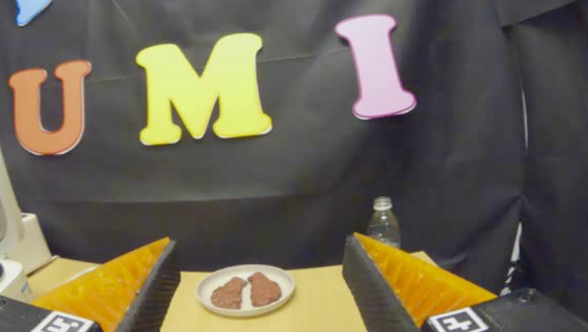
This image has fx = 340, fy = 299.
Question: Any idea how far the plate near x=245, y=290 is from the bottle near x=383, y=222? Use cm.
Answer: 31.9 cm

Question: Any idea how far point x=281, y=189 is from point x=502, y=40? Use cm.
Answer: 82.4 cm

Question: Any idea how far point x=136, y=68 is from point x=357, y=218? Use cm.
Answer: 75.9 cm

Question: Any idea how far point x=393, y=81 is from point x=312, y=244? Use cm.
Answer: 52.4 cm

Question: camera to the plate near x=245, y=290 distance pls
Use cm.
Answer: 64.8 cm

